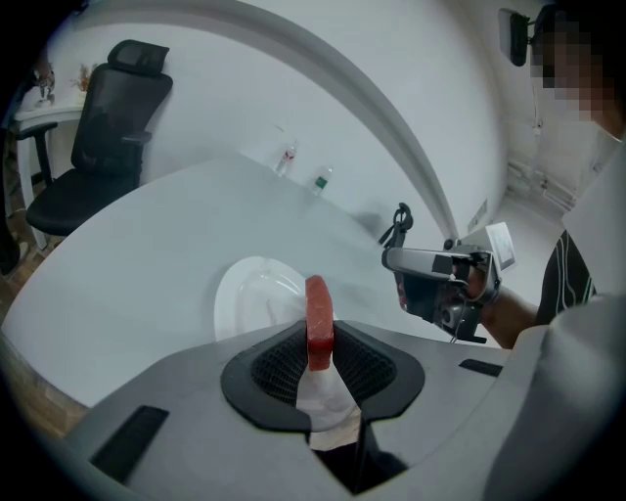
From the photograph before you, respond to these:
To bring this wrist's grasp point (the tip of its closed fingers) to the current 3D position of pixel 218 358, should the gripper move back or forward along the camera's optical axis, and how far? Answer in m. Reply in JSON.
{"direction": "back", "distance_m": 0.053}

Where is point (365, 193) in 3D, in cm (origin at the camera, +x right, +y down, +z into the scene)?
(37.9, -43.9, 108.2)

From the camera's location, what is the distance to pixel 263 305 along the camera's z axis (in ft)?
0.43

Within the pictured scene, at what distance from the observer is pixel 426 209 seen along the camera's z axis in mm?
1369

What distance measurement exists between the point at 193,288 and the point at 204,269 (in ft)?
0.08

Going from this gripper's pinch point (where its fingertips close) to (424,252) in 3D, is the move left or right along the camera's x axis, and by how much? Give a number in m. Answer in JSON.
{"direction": "right", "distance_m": 0.115}

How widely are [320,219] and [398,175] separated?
38.70 inches

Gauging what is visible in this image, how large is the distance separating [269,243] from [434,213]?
193.8 cm

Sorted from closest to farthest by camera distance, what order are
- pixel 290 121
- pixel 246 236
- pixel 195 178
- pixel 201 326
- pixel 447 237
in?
pixel 201 326 → pixel 246 236 → pixel 195 178 → pixel 290 121 → pixel 447 237

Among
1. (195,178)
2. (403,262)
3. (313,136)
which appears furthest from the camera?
(313,136)

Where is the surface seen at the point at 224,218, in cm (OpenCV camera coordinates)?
(-14.5, -4.9, 20.8)

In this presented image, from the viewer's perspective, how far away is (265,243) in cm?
22.5

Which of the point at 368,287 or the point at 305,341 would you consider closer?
the point at 305,341

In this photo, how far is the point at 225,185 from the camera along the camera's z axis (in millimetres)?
299

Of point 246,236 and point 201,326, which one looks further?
point 246,236

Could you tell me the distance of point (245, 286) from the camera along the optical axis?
13.6 cm

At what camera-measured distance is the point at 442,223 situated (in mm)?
1595

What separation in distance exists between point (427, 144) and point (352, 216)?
2.636 feet

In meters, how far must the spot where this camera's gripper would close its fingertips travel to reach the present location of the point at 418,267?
0.12

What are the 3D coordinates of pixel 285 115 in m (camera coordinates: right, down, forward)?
(-0.176, -0.745, 0.649)

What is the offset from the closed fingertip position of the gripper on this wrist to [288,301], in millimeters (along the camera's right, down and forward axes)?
(-39, 3, 42)

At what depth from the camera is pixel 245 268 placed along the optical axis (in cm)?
15.0

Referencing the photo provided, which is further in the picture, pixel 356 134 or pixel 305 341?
pixel 356 134

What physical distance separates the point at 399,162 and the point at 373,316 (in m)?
1.23

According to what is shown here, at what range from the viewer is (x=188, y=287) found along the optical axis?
0.347ft

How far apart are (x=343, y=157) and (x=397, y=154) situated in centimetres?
45.9

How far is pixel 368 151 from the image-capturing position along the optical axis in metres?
0.88
